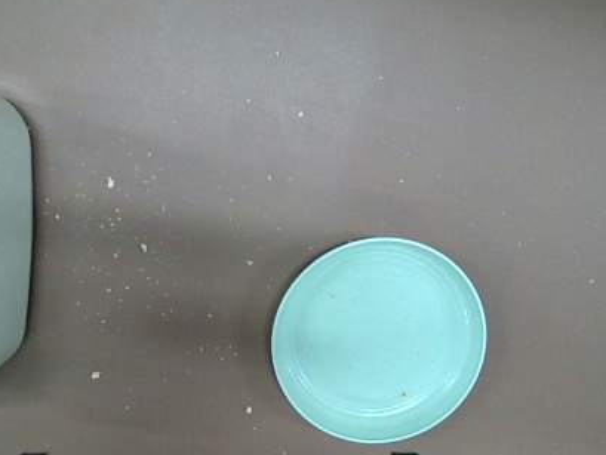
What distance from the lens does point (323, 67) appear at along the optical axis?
511mm

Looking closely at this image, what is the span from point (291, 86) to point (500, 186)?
21.2 cm

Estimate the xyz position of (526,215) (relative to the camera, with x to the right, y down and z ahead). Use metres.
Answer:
(0.206, -0.011, 0.549)

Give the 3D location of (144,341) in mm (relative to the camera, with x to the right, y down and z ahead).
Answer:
(-150, 108, 531)

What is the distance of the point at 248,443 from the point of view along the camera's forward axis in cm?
55.6

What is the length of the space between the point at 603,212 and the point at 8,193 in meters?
0.525

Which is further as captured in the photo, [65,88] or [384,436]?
[384,436]

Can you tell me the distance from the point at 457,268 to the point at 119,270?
1.010ft

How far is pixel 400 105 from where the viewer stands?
0.523m

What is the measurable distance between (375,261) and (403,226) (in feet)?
0.140

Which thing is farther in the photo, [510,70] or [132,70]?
[510,70]

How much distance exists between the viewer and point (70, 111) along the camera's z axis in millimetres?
494

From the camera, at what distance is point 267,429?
0.556 meters

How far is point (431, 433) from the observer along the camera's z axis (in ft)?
1.881

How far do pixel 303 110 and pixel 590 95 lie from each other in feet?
0.850

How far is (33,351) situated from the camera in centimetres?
52.1

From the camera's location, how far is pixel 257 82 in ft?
1.664

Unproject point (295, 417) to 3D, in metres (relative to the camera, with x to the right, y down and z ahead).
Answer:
(-0.008, 0.186, 0.557)

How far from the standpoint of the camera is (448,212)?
0.541 metres

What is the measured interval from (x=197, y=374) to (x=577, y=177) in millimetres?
399

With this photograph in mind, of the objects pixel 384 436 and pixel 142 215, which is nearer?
pixel 142 215
